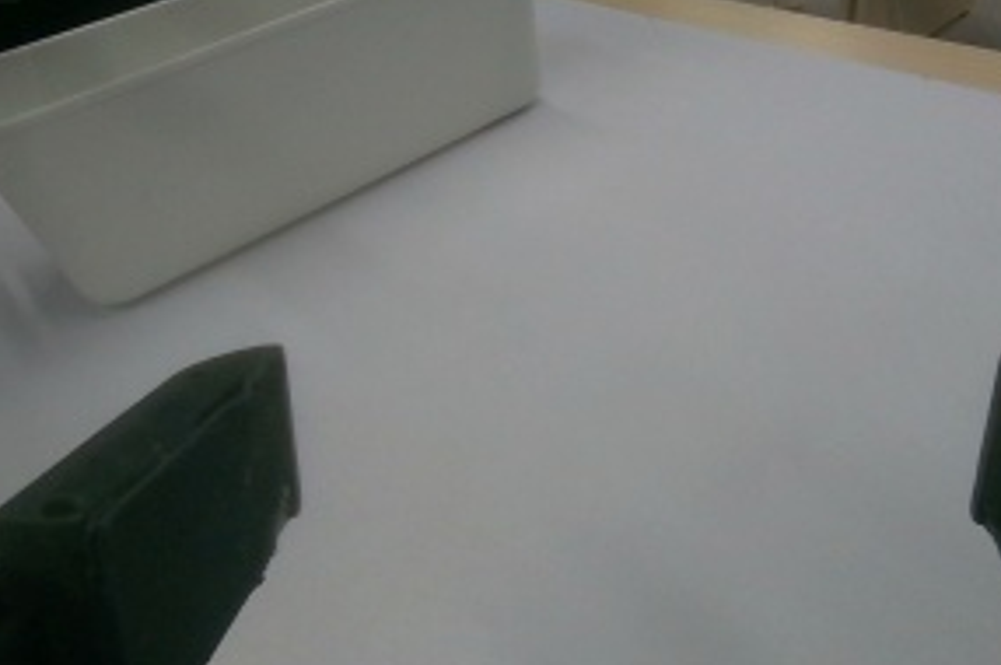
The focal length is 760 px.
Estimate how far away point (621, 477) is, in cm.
23.7
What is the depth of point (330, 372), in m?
0.294
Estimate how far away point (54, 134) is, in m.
0.293
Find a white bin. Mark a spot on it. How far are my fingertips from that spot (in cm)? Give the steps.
Where the fingertips would meet: at (622, 370), depth ≈ 11.2 cm
White bin: at (190, 120), depth ≈ 32.2 cm
Forward = object depth − fingertip depth = 32.2 − 11.2 = 21.0 cm
Right of the fingertips ≈ -16.6 cm
Down from the fingertips ≈ -9.4 cm
Total distance = √(forward² + right² + down²) = √(21.0² + (-16.6)² + (-9.4)²) = 28.4 cm
